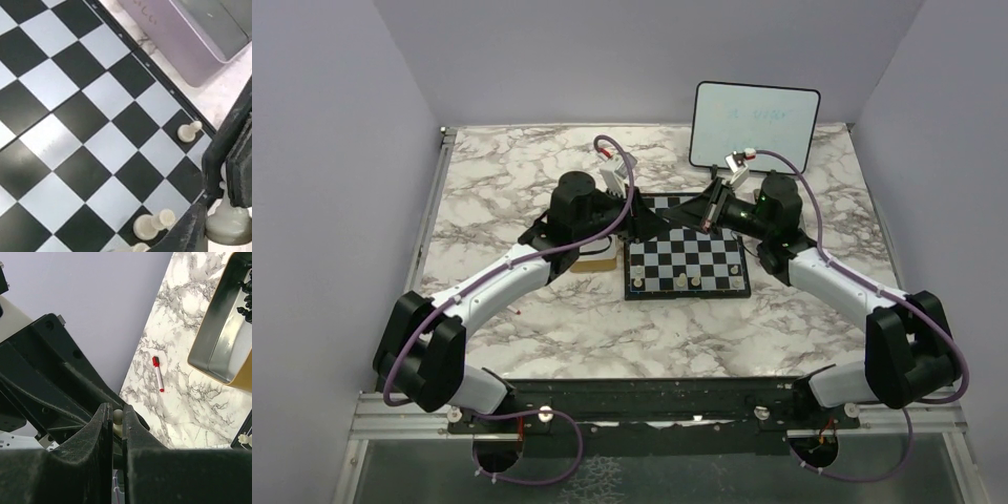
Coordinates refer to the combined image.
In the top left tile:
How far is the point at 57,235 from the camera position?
32.7 cm

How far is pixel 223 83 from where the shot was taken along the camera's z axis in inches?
18.38

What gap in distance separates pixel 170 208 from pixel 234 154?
0.833 ft

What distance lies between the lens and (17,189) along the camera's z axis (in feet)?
1.080

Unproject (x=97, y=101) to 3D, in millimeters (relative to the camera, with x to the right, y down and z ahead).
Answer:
(-20, -19, 380)

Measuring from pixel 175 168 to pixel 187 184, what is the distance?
0.65 inches

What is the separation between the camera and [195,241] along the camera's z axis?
0.349 feet

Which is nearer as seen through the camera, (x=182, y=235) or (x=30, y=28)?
(x=182, y=235)

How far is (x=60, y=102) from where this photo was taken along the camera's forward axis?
14.44 inches

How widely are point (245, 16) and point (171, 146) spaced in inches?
7.53

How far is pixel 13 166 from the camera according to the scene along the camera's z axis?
13.14 inches

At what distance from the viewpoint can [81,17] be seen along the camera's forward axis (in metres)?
0.406

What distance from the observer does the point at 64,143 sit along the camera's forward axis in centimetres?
35.5

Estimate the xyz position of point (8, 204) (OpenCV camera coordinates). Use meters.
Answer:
(-0.073, 0.052, 0.324)

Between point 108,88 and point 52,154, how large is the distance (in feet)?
0.245

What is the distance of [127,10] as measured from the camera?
450 millimetres

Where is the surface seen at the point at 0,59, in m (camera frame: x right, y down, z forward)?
(-0.084, -0.046, 0.361)

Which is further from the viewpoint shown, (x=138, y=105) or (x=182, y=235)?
(x=138, y=105)

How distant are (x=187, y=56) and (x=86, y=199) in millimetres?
168

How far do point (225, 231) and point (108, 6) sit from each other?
0.351 m
